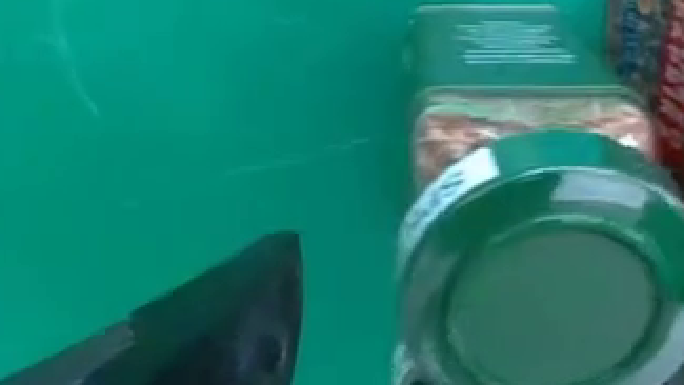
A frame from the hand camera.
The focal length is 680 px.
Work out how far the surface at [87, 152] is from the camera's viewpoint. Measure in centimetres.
The surface at [87, 152] appears at a camera distance of 21.4 cm.
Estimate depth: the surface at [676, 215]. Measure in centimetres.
Seen from the camera, the surface at [676, 215] lies at a depth of 8.8 cm.
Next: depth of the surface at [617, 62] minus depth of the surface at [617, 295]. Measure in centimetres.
The camera's distance to the surface at [617, 62] is greater than its distance to the surface at [617, 295] by 7.2 cm.
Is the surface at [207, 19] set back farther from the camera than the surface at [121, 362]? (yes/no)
Yes
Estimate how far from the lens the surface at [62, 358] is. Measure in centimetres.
In this image, the depth of the surface at [62, 358] is roughly 7.2 cm.
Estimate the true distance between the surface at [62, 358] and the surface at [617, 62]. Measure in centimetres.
From the surface at [62, 358] to the surface at [617, 62] it is 14.4 cm.
